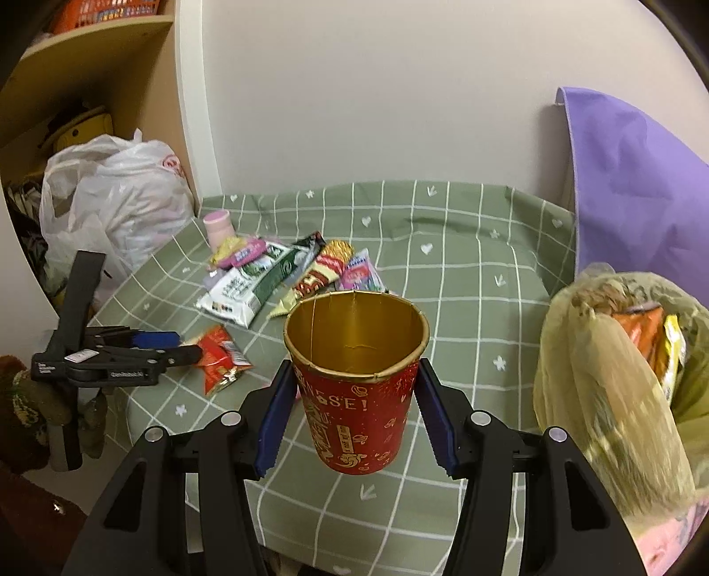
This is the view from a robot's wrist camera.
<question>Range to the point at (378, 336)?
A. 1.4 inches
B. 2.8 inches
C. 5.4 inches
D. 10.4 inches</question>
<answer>C</answer>
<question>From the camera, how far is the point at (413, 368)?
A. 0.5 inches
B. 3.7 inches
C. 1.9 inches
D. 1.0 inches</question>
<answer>B</answer>
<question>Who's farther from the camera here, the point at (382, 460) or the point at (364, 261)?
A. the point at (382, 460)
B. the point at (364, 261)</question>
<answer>B</answer>
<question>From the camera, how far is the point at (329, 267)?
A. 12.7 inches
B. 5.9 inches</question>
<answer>A</answer>
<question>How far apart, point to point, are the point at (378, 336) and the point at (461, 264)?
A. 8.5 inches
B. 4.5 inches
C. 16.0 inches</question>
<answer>A</answer>
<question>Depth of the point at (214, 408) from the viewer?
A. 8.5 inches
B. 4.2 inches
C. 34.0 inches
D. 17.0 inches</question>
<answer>A</answer>
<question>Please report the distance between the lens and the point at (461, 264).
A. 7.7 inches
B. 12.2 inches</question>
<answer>B</answer>
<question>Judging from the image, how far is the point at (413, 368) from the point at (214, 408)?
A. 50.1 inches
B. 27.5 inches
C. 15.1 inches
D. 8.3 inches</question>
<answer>D</answer>
